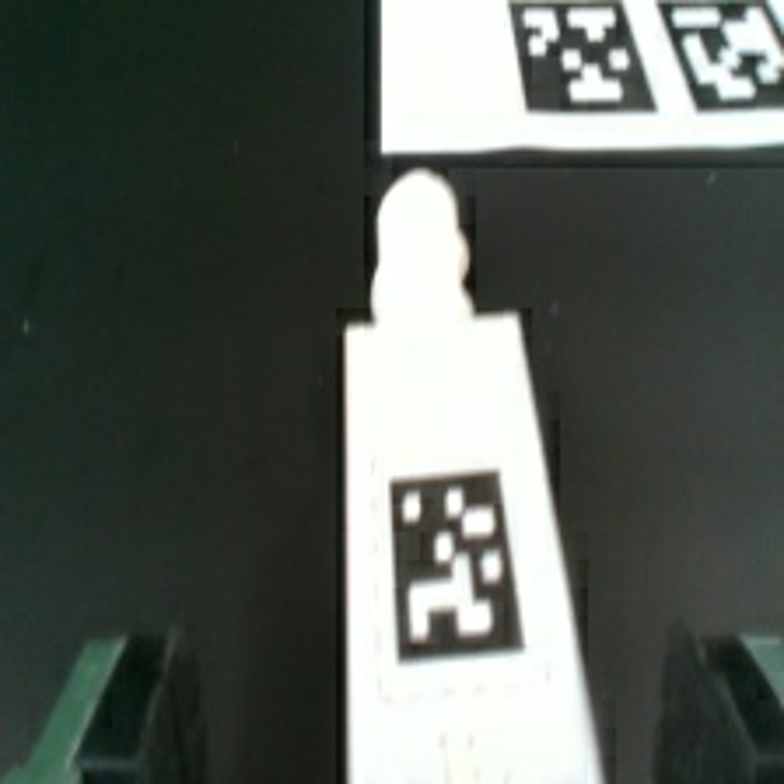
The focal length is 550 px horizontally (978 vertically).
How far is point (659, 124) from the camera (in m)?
0.197
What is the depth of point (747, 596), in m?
0.126
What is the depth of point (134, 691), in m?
0.072
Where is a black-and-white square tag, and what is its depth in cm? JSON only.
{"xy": [453, 565], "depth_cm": 9.0}
